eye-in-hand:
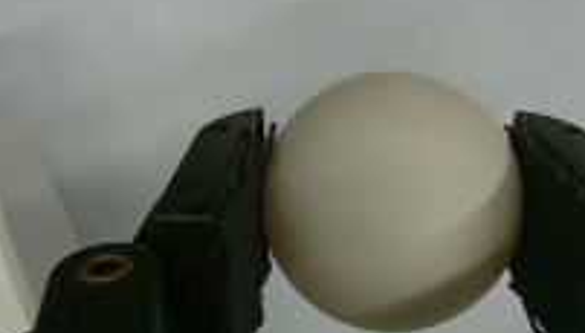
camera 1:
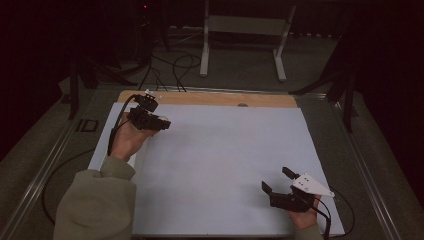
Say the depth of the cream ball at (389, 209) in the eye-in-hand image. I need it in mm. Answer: ~83 millimetres
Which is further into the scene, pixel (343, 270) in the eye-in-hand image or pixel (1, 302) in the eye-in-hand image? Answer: pixel (1, 302) in the eye-in-hand image
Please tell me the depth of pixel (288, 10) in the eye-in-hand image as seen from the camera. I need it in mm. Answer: ~280 millimetres
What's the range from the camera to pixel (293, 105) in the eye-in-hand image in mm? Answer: ~268 millimetres
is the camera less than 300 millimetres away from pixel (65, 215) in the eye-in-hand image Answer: yes
